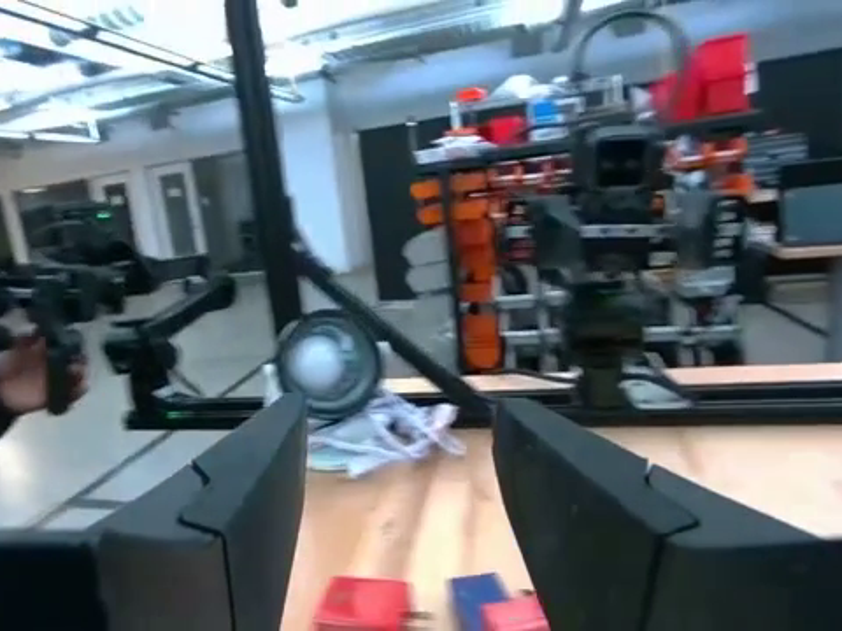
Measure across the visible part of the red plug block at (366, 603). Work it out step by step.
Real size ≈ 6.0 cm
Edge pixels: (320, 603), (409, 603)
Size in the image = 409 − 320 = 89 px
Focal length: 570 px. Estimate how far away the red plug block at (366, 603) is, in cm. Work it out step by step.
Distance from the camera = focal length × real size ÷ size in the image = 570 × 6.0 ÷ 89 = 38.4 cm
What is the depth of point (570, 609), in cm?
7.6
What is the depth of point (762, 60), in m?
3.552
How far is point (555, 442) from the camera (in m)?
0.082
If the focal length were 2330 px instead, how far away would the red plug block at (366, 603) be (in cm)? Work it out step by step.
Distance from the camera = focal length × real size ÷ size in the image = 2330 × 6.0 ÷ 89 = 157.1 cm
